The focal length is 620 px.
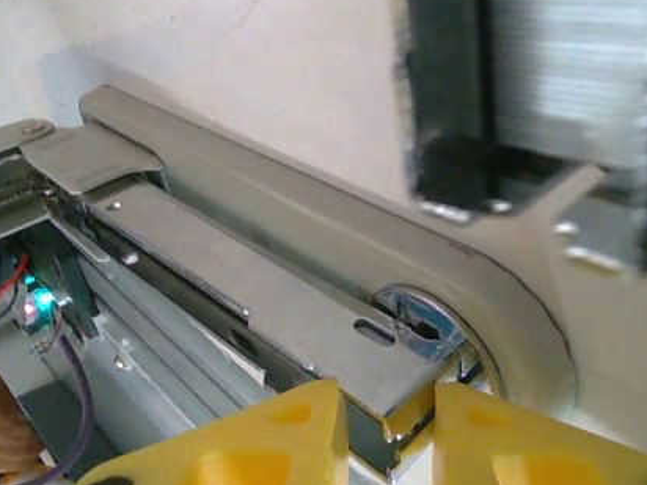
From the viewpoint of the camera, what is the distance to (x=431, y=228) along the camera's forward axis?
0.099 metres

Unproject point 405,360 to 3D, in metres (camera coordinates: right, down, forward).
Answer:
(0.013, 0.018, 0.094)

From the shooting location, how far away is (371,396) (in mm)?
92

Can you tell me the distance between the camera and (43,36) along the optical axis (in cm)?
20.3

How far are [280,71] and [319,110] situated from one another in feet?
0.036

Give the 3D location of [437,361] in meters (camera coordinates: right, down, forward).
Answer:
(0.017, 0.018, 0.092)

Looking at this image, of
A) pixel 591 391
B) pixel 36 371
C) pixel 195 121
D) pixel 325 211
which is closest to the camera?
pixel 591 391

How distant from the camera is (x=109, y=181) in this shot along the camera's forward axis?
0.155 metres

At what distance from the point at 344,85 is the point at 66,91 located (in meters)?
0.147

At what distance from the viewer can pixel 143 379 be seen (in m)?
0.354

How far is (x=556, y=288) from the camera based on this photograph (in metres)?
0.083

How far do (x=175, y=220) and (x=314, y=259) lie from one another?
0.038m

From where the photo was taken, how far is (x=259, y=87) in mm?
116

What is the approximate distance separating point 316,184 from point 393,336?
1.31 inches

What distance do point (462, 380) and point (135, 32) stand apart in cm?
11.0

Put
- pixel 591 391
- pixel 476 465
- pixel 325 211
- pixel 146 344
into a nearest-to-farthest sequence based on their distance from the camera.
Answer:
pixel 476 465 → pixel 591 391 → pixel 325 211 → pixel 146 344

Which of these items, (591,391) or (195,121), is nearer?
(591,391)

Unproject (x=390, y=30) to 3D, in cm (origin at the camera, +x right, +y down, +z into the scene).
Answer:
(0.9, -2.9, 8.3)

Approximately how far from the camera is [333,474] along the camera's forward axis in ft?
0.233

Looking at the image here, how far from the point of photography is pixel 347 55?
92 millimetres

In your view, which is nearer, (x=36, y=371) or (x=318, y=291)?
(x=318, y=291)

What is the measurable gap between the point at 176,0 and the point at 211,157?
0.108ft

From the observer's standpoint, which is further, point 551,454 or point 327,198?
point 327,198
